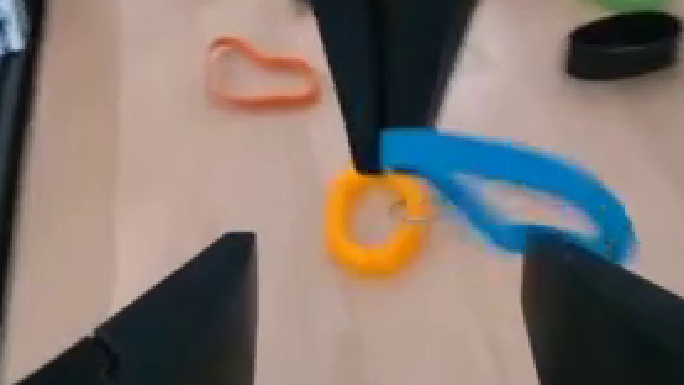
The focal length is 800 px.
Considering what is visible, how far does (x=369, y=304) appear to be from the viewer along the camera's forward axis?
1.032 ft

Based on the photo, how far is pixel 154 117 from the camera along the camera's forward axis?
406 mm

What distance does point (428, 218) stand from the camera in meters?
0.34

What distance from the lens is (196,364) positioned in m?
0.07

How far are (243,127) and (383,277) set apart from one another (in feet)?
0.38

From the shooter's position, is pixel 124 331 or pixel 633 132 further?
pixel 633 132

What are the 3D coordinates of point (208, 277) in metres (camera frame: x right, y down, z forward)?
(-0.015, 0.009, 0.088)

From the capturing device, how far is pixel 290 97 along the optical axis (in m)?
0.39

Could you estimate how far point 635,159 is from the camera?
0.34 meters

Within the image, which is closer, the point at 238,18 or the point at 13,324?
the point at 13,324

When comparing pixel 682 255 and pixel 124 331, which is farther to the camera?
pixel 682 255

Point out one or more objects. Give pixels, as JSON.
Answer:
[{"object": "small yellow-orange ring", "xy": [374, 225]}]

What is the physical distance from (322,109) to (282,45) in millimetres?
57

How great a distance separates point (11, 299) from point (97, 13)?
20.2 cm

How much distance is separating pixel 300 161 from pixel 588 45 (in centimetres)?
14.1

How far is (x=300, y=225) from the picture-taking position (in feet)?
1.13

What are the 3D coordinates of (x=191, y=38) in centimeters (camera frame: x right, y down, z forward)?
(-8.5, -8.7, 44.3)

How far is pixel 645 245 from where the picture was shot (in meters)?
0.31
